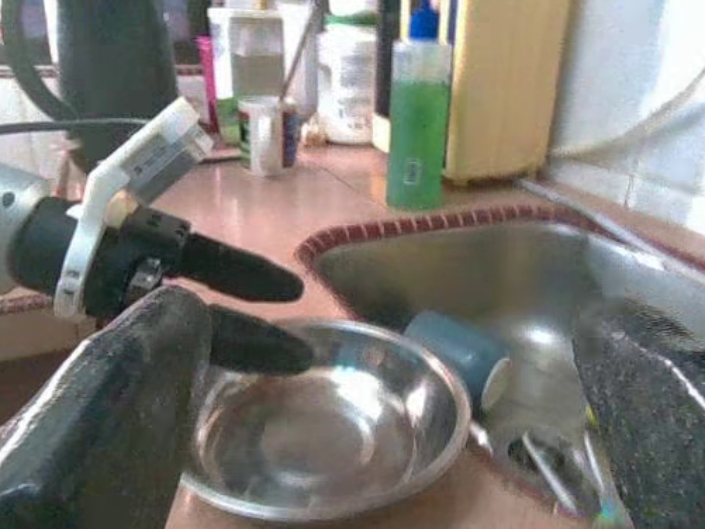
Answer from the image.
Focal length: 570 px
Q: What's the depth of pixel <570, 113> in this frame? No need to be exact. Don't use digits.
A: sixty-nine centimetres
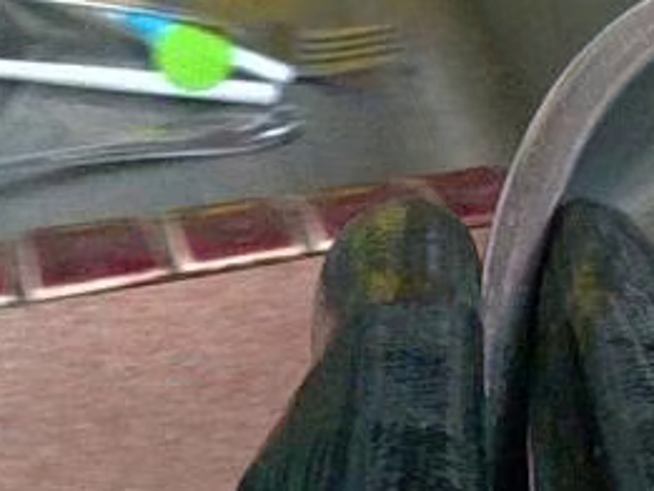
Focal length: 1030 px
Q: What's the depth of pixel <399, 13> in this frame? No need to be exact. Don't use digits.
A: thirty-seven centimetres
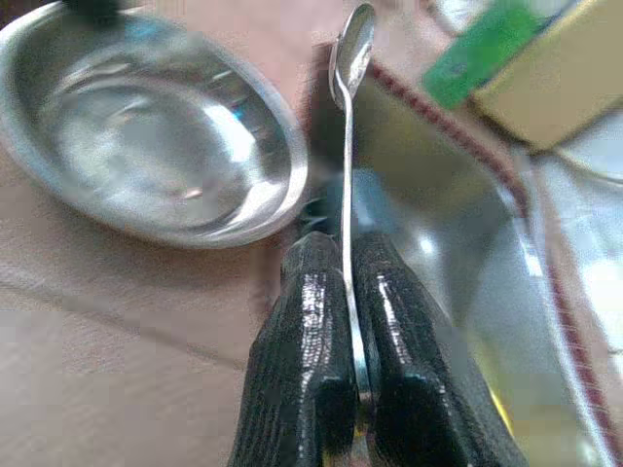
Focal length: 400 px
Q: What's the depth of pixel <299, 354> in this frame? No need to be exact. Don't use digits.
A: six centimetres
